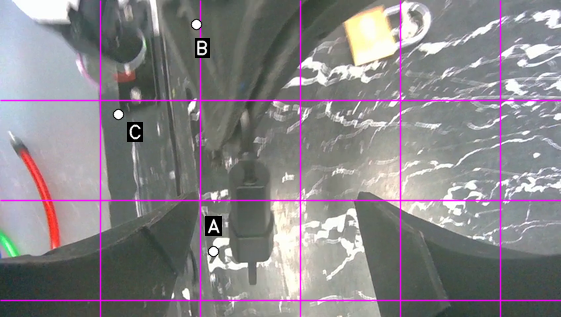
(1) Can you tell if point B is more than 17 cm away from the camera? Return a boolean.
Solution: false
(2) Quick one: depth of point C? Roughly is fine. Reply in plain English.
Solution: The depth is 46 cm.
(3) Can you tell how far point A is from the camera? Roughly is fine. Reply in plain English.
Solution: It's roughly 39 cm from the lens.
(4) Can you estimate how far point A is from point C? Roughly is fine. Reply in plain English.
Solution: Estimated: 27 cm.
